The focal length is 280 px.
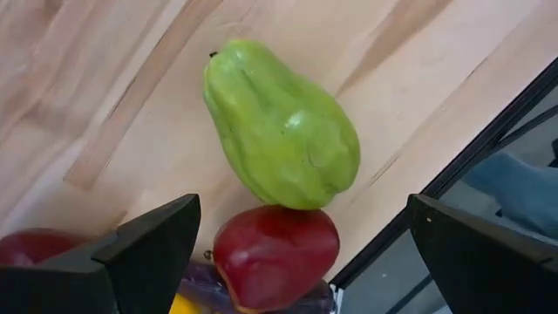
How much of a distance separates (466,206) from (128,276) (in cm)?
29.1

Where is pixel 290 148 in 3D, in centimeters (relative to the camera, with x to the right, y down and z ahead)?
(0.5, -0.5, 14.3)

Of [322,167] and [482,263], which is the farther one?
[322,167]

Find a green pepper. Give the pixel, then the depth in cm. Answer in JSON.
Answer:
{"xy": [279, 123], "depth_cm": 14.0}

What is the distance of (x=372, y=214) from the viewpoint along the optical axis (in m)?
0.244

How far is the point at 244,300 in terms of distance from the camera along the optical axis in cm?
16.7

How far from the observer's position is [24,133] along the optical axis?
15.9cm

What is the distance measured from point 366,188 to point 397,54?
0.104 m

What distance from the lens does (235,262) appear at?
0.546 ft

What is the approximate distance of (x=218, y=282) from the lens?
8.00 inches

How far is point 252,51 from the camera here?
0.137 m

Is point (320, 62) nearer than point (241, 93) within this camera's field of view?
No

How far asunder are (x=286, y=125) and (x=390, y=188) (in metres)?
0.138

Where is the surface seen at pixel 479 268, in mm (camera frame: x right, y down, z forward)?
(52, 28, 72)

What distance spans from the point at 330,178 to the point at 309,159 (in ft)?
0.060

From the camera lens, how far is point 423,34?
18.8 cm

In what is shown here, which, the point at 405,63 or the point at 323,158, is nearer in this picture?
the point at 323,158

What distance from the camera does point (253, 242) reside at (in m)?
0.169
